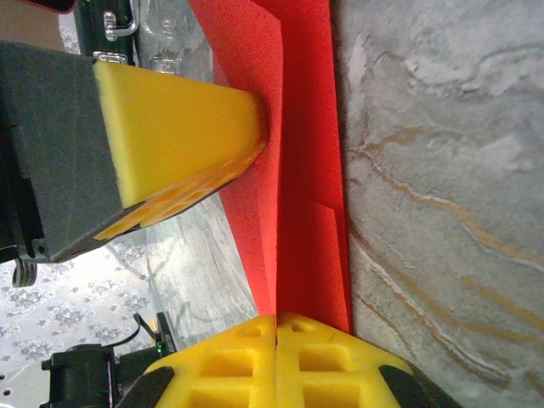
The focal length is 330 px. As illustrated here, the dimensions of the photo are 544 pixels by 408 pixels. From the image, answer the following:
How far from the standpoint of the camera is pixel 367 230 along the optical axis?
0.074 metres

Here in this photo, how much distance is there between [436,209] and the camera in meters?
0.057

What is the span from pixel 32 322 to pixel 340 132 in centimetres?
78.6

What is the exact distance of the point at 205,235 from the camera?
0.694ft

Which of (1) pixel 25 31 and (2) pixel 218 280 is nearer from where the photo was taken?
(1) pixel 25 31

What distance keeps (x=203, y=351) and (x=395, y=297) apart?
42mm

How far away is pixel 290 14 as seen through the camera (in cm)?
8.0

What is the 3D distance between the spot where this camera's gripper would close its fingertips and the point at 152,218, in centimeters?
5.7

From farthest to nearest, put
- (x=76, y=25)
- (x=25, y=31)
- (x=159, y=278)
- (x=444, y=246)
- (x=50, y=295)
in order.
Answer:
(x=50, y=295), (x=159, y=278), (x=76, y=25), (x=25, y=31), (x=444, y=246)

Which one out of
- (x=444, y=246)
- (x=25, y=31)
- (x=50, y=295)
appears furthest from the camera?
(x=50, y=295)

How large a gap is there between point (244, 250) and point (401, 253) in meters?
0.080

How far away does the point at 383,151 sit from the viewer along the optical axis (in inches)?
2.62

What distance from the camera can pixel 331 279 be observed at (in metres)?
0.082

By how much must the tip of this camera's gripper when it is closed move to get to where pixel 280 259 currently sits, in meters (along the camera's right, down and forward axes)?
(0.001, -0.020, 0.002)

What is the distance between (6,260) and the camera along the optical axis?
11.5 centimetres

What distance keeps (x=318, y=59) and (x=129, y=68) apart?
44mm

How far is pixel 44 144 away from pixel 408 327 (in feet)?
0.319

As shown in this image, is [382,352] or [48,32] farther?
[48,32]

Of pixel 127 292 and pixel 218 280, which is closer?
pixel 218 280

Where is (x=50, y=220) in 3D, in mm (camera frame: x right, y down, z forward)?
(-61, 4, 90)

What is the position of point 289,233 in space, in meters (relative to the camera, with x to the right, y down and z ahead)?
(0.005, 0.008, 0.092)

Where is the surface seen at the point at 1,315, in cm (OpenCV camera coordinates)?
(-51.0, 20.9, 61.7)

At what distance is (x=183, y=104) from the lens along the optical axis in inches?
3.22

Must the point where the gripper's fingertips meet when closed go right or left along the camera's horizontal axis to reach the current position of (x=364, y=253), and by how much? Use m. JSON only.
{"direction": "right", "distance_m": 0.020}

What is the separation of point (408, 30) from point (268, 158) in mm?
48

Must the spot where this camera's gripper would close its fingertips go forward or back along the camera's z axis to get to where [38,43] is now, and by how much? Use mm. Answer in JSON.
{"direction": "forward", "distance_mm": 34}

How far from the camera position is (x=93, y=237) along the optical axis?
0.303 ft
